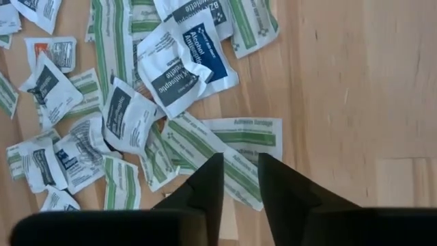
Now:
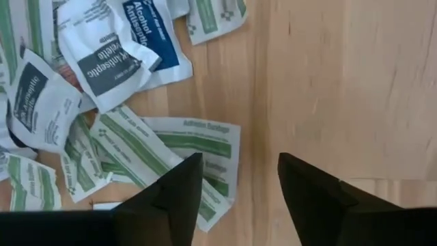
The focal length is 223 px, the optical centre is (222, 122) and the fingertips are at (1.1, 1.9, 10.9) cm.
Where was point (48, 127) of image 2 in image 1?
[133, 133]
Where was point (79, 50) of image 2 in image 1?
[152, 73]
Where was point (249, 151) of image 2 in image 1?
[291, 139]
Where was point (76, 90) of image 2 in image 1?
[151, 103]
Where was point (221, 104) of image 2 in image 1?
[264, 103]
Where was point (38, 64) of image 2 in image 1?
[124, 87]
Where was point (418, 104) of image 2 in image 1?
out of view
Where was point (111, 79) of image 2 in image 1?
[176, 92]
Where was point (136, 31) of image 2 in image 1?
[193, 54]
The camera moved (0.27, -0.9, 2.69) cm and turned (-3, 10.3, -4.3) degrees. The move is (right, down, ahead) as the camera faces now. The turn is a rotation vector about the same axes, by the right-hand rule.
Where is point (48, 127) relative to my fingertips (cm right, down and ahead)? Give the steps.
Match in image 1: (133, 133)
Lens distortion: small
With the camera's turn undone = (133, 133) rotated by (3, -10.3, 4.3) degrees = (82, 113)
Shift in x = 82 - 48 = 34 px
Pixels from centre = 82 - 222 = -140 px
Depth = (focal length * move right - pixels from centre * move ahead) / shift = (223 * 0.27 - (-140) * 2.69) / 34 = (60.21 - (-376.6)) / 34 = 436.81 / 34 = 12.8 cm
Right of the camera = (x - centre x) * depth / focal length = (48 - 222) * 12.8 / 223 = -10.0 cm
Down from the camera = (y - centre y) * depth / focal length = (127 - 122) * 12.8 / 223 = 0.3 cm
Offset = (right, down, depth) - fingertips = (-10.0, 0.3, 12.8) - (1.1, 1.9, 10.9) = (-11.1, -1.6, 1.9) cm
Between the fingers? no
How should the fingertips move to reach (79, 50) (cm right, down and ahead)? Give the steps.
Match in image 1: (152, 73)
Lens distortion: small, but the parallax is too slight for a reliable depth
Estimated depth ~ 11.6 cm
Right of the camera = (x - centre x) * depth / focal length = (79 - 222) * 11.6 / 223 = -7.4 cm
Down from the camera = (y - centre y) * depth / focal length = (50 - 122) * 11.6 / 223 = -3.7 cm
Offset = (right, down, depth) - fingertips = (-7.4, -3.7, 11.6) - (1.1, 1.9, 10.9) = (-8.5, -5.6, 0.7) cm
Between the fingers? no
